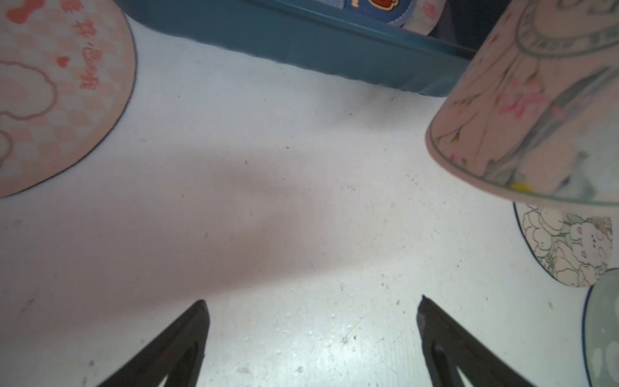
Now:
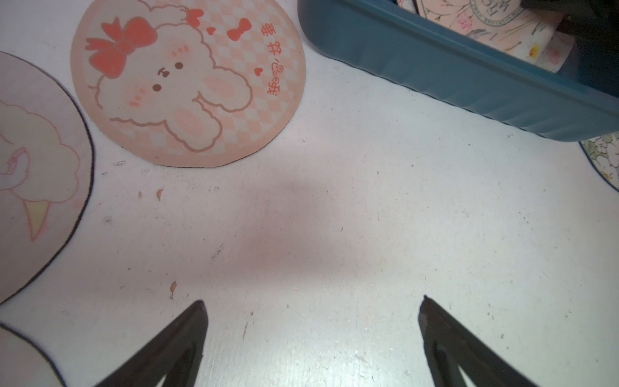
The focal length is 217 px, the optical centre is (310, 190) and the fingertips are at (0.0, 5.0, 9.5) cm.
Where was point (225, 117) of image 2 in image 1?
[17, 127]
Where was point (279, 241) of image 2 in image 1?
[121, 268]
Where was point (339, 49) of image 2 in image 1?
[172, 27]
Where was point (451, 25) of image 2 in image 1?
out of view
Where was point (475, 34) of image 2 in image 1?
out of view
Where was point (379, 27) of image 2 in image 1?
out of view
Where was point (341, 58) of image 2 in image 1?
[182, 35]
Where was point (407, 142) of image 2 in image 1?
[279, 122]
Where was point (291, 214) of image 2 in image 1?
[135, 232]
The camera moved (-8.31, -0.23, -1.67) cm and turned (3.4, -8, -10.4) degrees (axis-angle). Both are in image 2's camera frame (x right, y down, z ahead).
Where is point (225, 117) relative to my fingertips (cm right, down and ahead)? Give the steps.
Same point in image 1: (17, 127)
Lens distortion: small
Without the rotation = (17, 127) rotated by (-3.4, 8, 10.4) degrees = (105, 108)
Parallax in x = 105 - 225 = -120 px
Pixels from centre = 105 - 310 = -205 px
Depth = (focal length · move right - pixels from centre · move ahead) / parallax = (217 · (-8.31) - (-205) · (-1.67)) / (-120) = (-1803.27 - 342.35) / (-120) = -2145.62 / (-120) = 17.9 cm
Right of the camera ≈ -7.0 cm
Down from the camera ≈ -5.6 cm
From the fingertips = (right, down, depth) - fingertips = (-7.0, -5.6, 17.9) - (0.0, 5.0, 9.5) = (-7.0, -10.6, 8.4) cm
Would the fingertips close on that exact spot? no
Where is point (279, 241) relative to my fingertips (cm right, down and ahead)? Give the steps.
Same point in image 1: (121, 268)
Lens distortion: small
Without the rotation = (121, 268) rotated by (-3.4, 8, 10.4) degrees = (155, 244)
Parallax in x = 155 - 279 = -124 px
Pixels from centre = 155 - 310 = -155 px
Depth = (focal length · move right - pixels from centre · move ahead) / parallax = (217 · (-8.31) - (-155) · (-1.67)) / (-124) = (-1803.27 - 258.85) / (-124) = -2062.12 / (-124) = 16.6 cm
Right of the camera ≈ -2.4 cm
Down from the camera ≈ 3.7 cm
From the fingertips = (right, down, depth) - fingertips = (-2.4, 3.7, 16.6) - (0.0, 5.0, 9.5) = (-2.4, -1.3, 7.1) cm
Would the fingertips close on that exact spot? no
